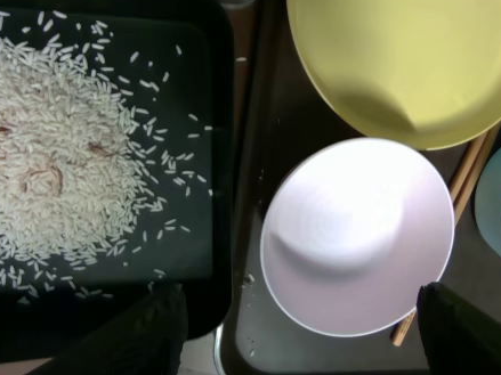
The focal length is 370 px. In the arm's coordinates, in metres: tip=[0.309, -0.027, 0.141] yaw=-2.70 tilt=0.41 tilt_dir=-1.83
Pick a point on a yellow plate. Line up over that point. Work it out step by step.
Yellow plate: pixel (420, 38)
Going straight down, the gripper lands at: (236, 190)
Gap right in the image ≈ 0.123 m
Gap up in the image ≈ 0.101 m
Image right, in the arm's axes = (cos(yaw), sin(yaw)) = (cos(-2.70), sin(-2.70)) = (-0.904, -0.427)
Image up, in the arm's axes = (-sin(yaw), cos(yaw)) = (0.427, -0.904)
Move = gap right · image right + gap up · image up = 0.123 · (-0.904, -0.427) + 0.101 · (0.427, -0.904) = (-0.068, -0.144) m
New position = tip + move = (0.309, -0.027) + (-0.068, -0.144) = (0.241, -0.171) m
Length of the move = √((-0.068)² + (-0.144)²) = 0.159 m
Lined up before the move (within 0.02 m)? 0.159 ≥ 0.02, so no
